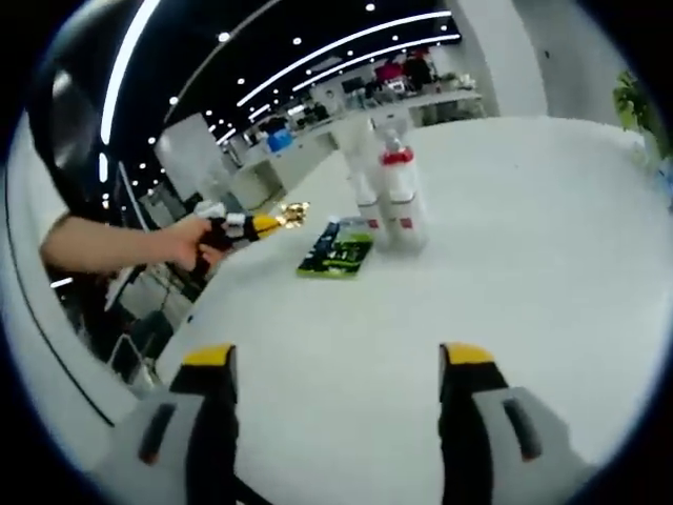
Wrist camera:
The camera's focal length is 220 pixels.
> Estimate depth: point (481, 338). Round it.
0.16 metres
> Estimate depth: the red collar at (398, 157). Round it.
0.24 metres
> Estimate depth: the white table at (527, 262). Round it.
0.19 metres
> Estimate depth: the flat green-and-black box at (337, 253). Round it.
0.36 metres
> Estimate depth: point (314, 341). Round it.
0.25 metres
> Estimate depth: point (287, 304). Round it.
0.32 metres
